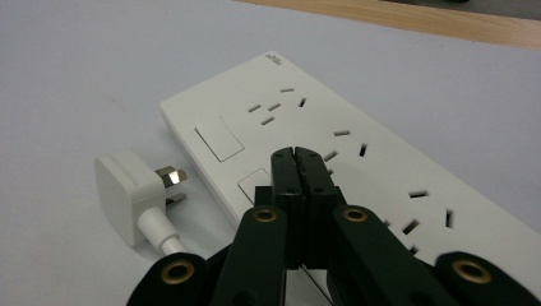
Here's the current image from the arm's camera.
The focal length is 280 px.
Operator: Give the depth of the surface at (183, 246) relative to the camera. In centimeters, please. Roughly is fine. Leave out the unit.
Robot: 11
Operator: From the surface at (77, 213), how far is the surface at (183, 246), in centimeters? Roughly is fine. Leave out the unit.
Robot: 8
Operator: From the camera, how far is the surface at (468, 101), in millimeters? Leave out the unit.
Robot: 178
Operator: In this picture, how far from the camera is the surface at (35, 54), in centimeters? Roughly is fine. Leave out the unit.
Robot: 26
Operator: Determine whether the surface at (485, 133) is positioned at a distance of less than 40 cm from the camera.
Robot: Yes.
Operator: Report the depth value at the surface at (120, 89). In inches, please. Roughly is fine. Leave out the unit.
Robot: 8
